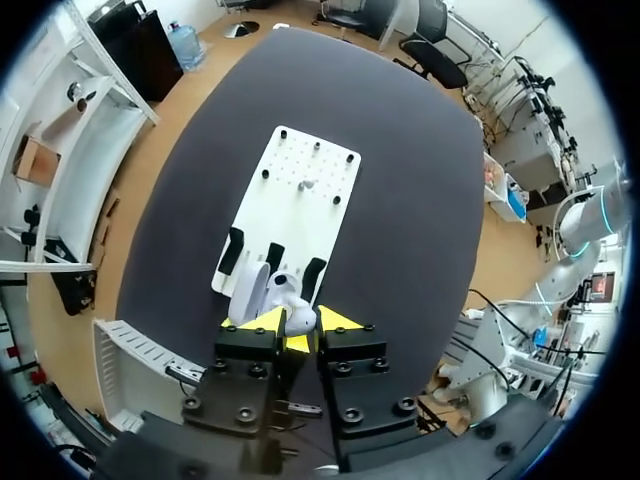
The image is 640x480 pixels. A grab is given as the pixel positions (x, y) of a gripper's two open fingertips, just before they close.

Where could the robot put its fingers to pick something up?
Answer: [[219, 275], [244, 226]]

